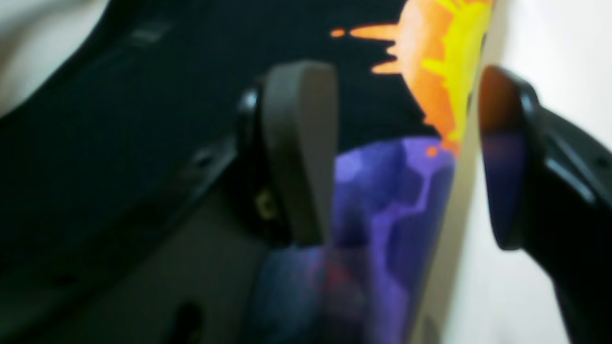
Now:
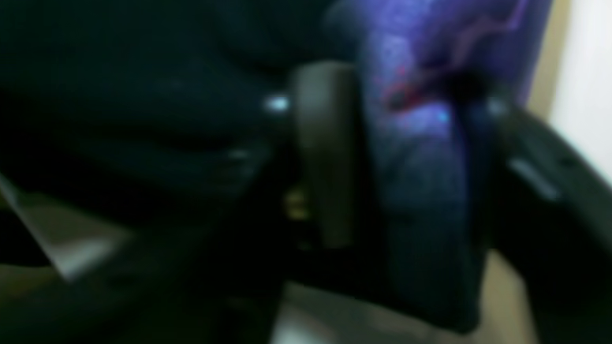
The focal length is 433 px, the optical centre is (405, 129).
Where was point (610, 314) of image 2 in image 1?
on the gripper
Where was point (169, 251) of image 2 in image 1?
on the gripper
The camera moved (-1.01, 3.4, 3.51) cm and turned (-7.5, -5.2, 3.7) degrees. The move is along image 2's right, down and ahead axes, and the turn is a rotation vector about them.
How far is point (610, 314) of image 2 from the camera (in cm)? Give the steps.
Same point in image 1: it moves with the camera, so can't triangulate
Depth by eye ≈ 5.9 cm
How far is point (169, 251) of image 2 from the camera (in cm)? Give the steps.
Same point in image 1: it moves with the camera, so can't triangulate
Depth by eye ≈ 6.2 cm
